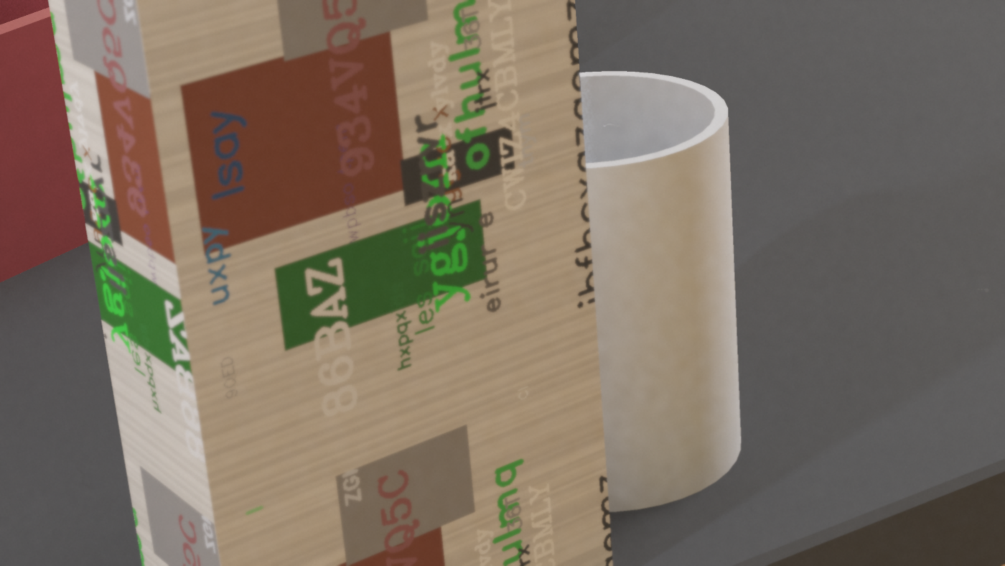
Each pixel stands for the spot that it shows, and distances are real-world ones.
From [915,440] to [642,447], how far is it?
74 mm

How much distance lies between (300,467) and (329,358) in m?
0.023

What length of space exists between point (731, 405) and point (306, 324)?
146 millimetres

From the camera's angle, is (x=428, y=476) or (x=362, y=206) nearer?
(x=362, y=206)

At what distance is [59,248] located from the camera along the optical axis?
0.711 meters

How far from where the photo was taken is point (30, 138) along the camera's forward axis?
0.693m

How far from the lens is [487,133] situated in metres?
0.452

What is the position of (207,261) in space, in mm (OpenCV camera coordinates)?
(-55, -4, 423)

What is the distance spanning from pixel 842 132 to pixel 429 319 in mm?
330

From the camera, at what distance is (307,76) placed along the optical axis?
16.67 inches

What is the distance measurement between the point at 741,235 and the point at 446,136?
253mm

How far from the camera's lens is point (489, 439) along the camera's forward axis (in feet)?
1.563

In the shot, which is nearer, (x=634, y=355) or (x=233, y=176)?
(x=233, y=176)

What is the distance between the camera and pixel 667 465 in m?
0.538

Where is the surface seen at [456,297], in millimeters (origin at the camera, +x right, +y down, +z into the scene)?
(-9, 3, 460)

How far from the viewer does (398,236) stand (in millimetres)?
447

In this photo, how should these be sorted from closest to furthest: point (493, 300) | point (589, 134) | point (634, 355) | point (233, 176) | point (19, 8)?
point (233, 176) → point (493, 300) → point (634, 355) → point (589, 134) → point (19, 8)

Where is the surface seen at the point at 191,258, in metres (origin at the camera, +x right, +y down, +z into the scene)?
(-0.058, -0.004, 0.421)

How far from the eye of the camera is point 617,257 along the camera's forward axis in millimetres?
513

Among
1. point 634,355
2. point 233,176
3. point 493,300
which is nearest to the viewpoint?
point 233,176

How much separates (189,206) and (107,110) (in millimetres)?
25

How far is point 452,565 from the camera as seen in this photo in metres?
0.481
